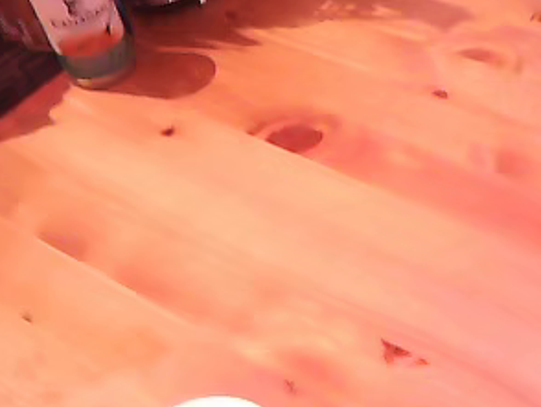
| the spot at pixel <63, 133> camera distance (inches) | 24.8 |
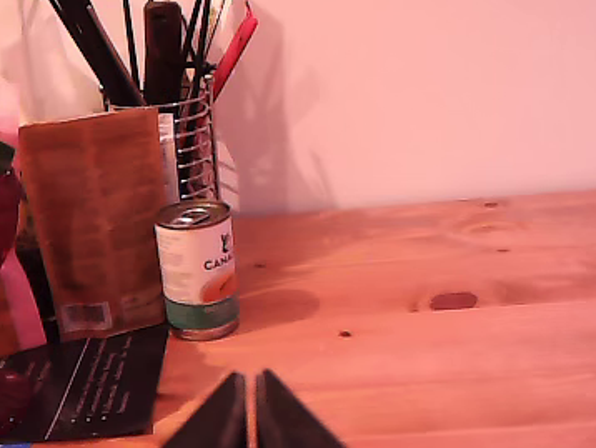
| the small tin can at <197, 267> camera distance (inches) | 19.7 |
